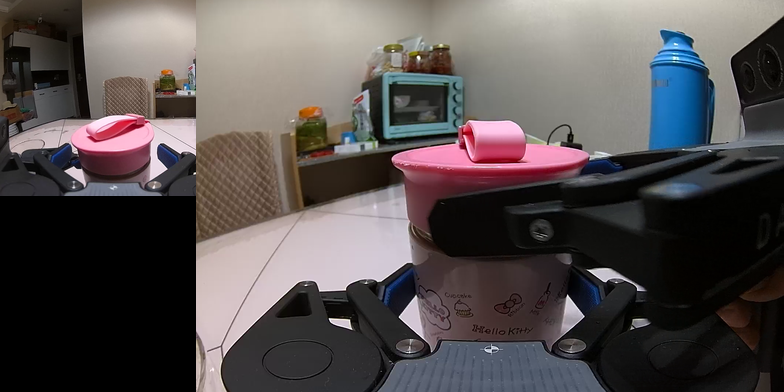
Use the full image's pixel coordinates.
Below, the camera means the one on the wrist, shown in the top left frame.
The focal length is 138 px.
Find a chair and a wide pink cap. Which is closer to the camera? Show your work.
Chair: at (125, 97), depth: about 130.2 cm
Wide pink cap: at (113, 147), depth: about 11.8 cm
Comparison: 11.8 < 130.2
Closer: wide pink cap
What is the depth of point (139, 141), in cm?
12.5
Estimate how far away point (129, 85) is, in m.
1.28
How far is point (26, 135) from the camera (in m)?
0.55
